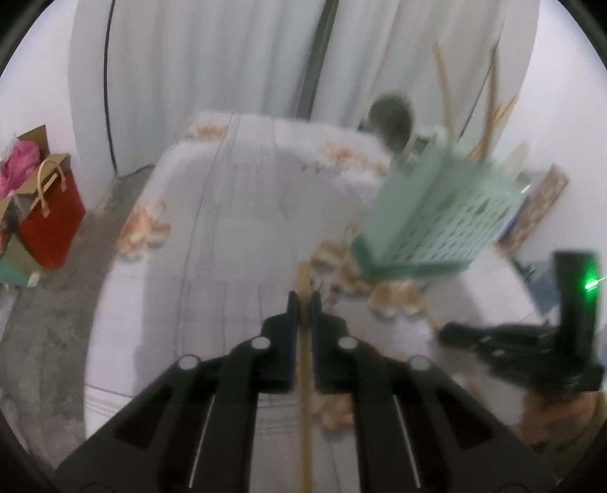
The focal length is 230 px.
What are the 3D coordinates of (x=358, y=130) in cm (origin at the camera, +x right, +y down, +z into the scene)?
(27.8, -57.4, 109.0)

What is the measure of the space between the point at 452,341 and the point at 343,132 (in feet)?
1.730

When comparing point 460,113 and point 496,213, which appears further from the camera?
point 460,113

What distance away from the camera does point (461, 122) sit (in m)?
1.145

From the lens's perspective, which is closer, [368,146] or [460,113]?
[368,146]

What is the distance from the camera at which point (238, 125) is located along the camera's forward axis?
0.438 meters

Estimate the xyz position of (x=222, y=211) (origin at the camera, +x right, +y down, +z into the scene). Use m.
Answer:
(-0.090, -0.032, 0.245)

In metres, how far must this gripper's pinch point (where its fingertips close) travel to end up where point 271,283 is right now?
0.072

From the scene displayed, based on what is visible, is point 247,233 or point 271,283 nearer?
point 271,283

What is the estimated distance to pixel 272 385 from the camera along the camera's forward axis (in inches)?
2.58

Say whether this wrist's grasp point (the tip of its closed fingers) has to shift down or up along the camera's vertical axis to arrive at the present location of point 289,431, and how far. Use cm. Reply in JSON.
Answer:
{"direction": "down", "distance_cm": 9.0}

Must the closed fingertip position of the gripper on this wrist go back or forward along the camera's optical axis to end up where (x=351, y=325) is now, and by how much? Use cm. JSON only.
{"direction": "forward", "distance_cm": 5.5}

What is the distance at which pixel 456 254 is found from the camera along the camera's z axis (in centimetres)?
23.2

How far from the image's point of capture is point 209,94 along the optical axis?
814 millimetres

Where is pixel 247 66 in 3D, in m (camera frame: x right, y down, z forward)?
(-0.238, -0.728, 0.753)

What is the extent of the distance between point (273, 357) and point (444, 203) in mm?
171

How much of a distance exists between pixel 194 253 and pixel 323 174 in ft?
0.772

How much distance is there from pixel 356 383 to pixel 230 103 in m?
1.088

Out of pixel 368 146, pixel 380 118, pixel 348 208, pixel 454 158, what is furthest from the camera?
pixel 368 146

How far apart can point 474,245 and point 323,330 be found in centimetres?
24.9

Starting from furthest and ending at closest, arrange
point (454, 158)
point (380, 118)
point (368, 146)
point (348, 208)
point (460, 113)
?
1. point (460, 113)
2. point (368, 146)
3. point (348, 208)
4. point (380, 118)
5. point (454, 158)

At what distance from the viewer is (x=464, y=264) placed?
260 millimetres

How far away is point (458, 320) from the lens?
210 millimetres

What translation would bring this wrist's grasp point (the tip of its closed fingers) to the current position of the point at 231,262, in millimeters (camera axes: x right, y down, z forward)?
(-65, -16, 71)

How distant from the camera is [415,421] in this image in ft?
0.162

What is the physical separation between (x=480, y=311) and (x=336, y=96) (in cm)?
93.4

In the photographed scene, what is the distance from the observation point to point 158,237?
0.197m
